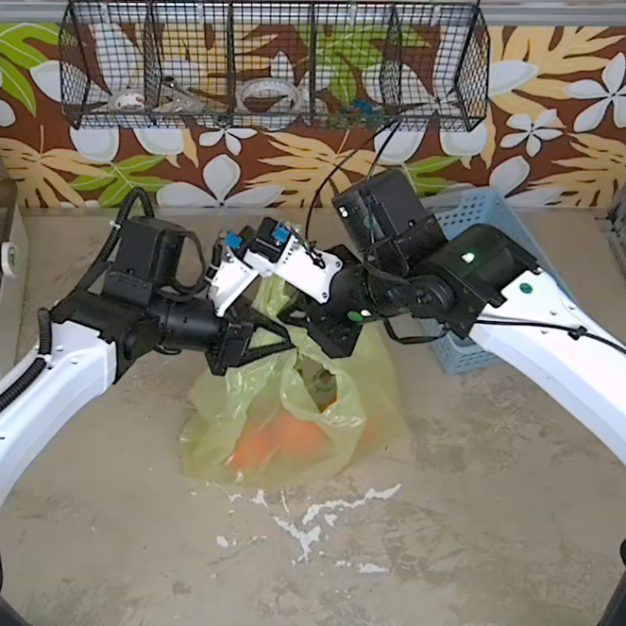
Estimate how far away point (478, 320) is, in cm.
52.9
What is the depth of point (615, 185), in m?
1.232
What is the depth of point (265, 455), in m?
0.850
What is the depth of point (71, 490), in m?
0.910
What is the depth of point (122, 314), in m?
0.624
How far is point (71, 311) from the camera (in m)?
0.619
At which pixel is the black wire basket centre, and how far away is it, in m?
(234, 54), 0.988 m
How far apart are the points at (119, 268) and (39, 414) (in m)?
0.190
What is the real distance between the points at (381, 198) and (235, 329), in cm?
20.9
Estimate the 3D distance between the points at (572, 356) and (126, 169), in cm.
87.5
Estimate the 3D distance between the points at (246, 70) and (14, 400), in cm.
65.4
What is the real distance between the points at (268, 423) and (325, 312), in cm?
22.4
